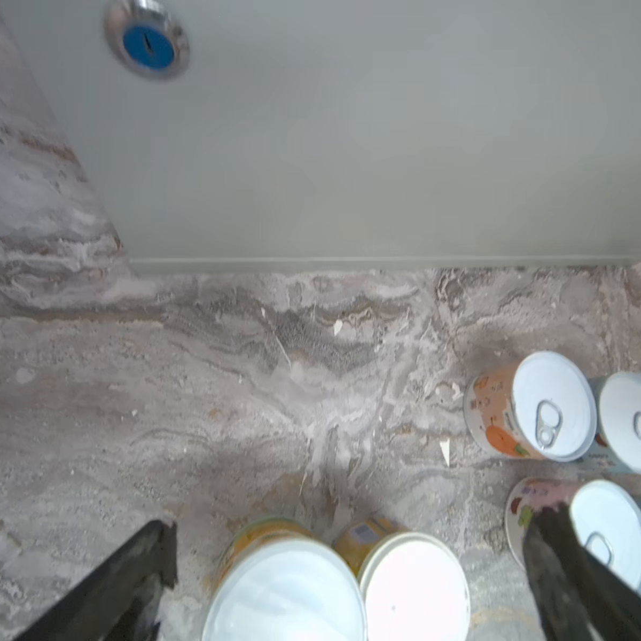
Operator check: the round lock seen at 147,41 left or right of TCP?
left
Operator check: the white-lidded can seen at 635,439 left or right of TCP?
right
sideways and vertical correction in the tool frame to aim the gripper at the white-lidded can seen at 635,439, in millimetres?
right by 229 millimetres, down by 109 millimetres
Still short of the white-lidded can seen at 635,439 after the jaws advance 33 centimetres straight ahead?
nope
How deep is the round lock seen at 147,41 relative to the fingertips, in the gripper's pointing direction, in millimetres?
~94 millimetres
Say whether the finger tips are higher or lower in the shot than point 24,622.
higher
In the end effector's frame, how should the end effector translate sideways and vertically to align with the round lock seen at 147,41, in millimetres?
left by 67 millimetres, up by 116 millimetres
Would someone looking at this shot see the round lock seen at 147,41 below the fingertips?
nope
